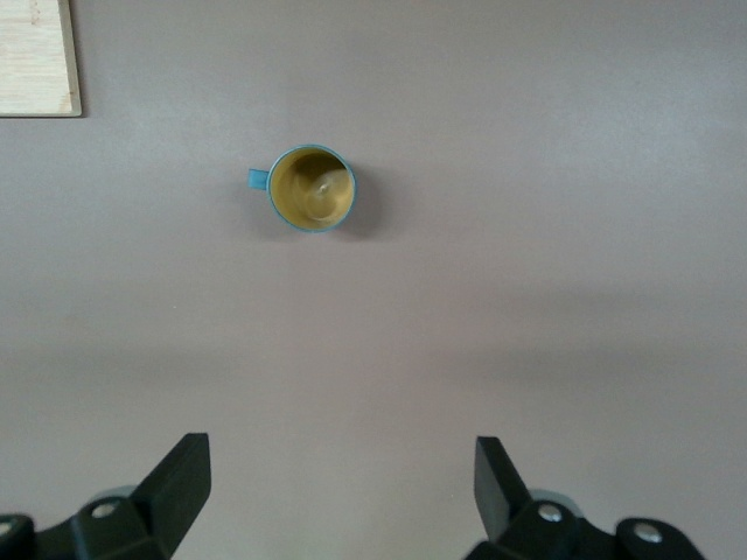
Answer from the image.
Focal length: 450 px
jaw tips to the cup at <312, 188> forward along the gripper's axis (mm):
368
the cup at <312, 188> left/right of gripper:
left
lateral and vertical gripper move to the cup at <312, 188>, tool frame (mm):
59 to the left; 124 up
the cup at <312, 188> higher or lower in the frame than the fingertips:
higher
